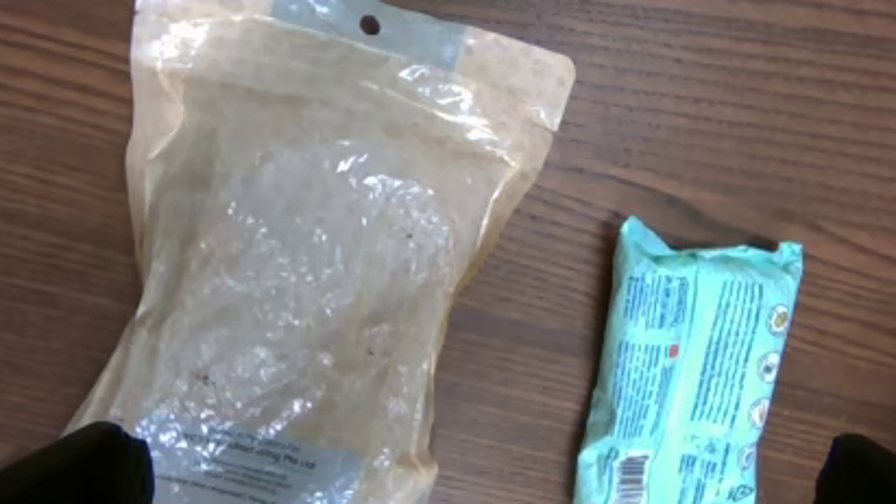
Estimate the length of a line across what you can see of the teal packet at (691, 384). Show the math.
Physical size ≈ 7.0 cm
Endpoints: (601, 368), (771, 398)
Apparent size = √((771 - 601)² + (398 - 368)²) = 173 px
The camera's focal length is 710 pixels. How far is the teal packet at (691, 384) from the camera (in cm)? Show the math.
Depth = focal length × physical size / apparent size = 710 × 7.0 / 173 = 28.7 cm
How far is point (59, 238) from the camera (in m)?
0.268
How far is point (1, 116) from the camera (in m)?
0.262
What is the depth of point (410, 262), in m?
0.254
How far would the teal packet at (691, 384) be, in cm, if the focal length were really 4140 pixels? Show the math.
Depth = focal length × physical size / apparent size = 4140 × 7.0 / 173 = 167.5 cm
